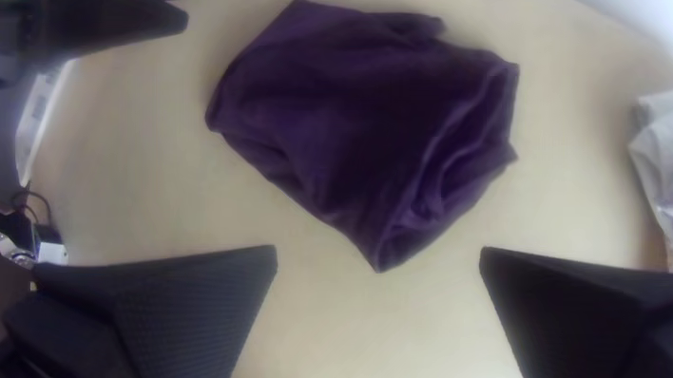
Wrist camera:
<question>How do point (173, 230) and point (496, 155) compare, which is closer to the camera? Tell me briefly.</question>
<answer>Point (496, 155) is nearer.</answer>
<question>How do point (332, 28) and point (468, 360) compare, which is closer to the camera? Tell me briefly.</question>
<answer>Point (468, 360) is nearer.</answer>
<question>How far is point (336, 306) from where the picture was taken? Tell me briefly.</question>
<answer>It's roughly 29.0 cm from the lens.</answer>
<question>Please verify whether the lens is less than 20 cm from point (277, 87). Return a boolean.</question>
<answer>False</answer>
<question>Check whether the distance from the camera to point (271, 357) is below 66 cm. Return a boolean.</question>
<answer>True</answer>
